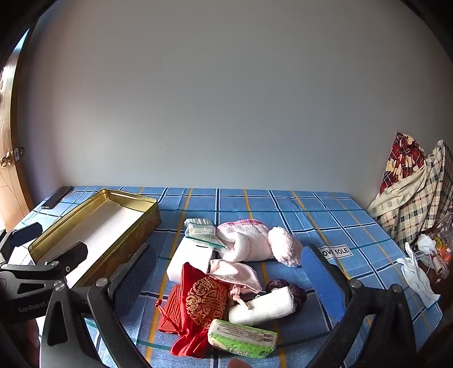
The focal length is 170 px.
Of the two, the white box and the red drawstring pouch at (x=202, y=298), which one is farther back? the white box
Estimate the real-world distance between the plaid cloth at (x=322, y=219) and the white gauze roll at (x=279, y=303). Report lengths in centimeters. approximately 30.5 centimetres
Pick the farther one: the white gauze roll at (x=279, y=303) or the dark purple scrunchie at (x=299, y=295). the dark purple scrunchie
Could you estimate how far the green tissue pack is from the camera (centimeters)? approximately 12.3 centimetres
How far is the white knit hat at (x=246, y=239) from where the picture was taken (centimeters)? approximately 26.0 centimetres
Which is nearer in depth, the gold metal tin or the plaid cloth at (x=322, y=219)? the gold metal tin
